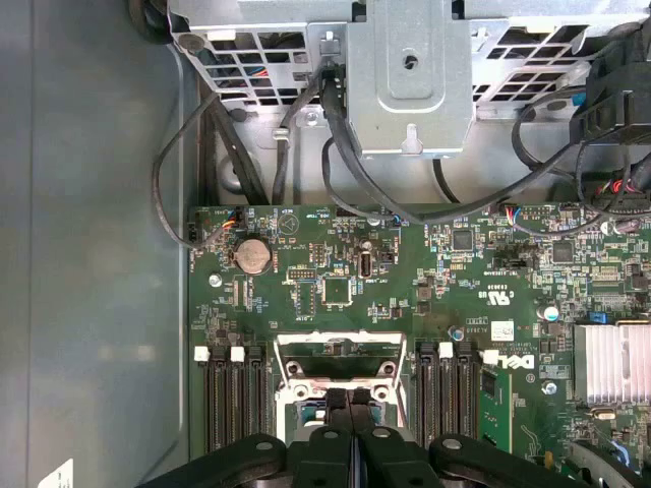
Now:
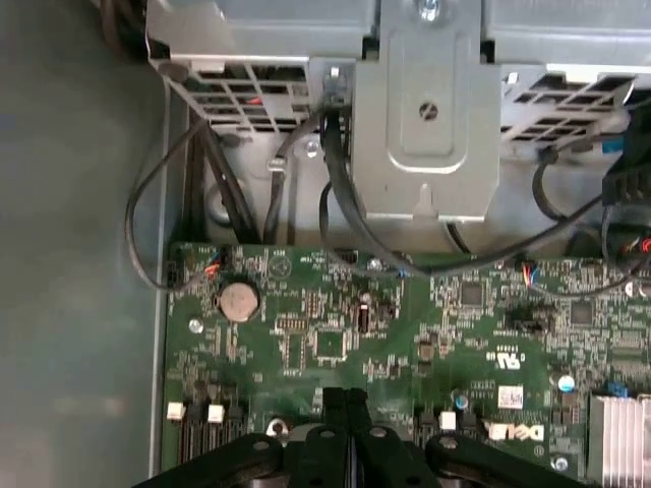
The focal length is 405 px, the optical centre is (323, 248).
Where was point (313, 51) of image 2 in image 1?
[311, 17]
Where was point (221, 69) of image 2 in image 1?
[232, 38]
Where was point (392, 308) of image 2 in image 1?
[391, 255]
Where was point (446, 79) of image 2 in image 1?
[423, 34]
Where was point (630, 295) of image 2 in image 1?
[605, 233]
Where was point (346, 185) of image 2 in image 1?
[343, 132]
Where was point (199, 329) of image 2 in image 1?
[218, 284]
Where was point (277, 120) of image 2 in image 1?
[280, 91]
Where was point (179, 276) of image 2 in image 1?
[198, 235]
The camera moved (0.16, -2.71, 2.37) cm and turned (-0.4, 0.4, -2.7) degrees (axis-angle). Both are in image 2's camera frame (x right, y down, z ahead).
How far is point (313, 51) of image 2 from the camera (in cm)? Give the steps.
Match in image 1: (311, 17)
Lens distortion: small
Without the rotation = (311, 17) rotated by (0.4, -0.4, 2.7) degrees = (319, 13)
Parallax in y = 13 − 51 = -38 px
Pixels from centre = 13 − 248 = -235 px
Depth = (focal length × move down − pixels from centre × move ahead) ÷ parallax = (405 × (-2.71) − (-235) × 2.37) ÷ (-38) = (-1097.55 − (-556.95)) ÷ (-38) = -540.6 ÷ (-38) = 14.2 cm
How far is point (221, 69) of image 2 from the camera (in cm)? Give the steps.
Match in image 1: (232, 38)
Lens distortion: small
Without the rotation = (232, 38) rotated by (0.4, -0.4, 2.7) degrees = (239, 30)
Parallax in y = 30 − 69 = -39 px
Pixels from centre = 30 − 248 = -218 px
Depth = (focal length × move down − pixels from centre × move ahead) ÷ parallax = (405 × (-2.71) − (-218) × 2.37) ÷ (-39) = (-1097.55 − (-516.66)) ÷ (-39) = -580.89 ÷ (-39) = 14.9 cm
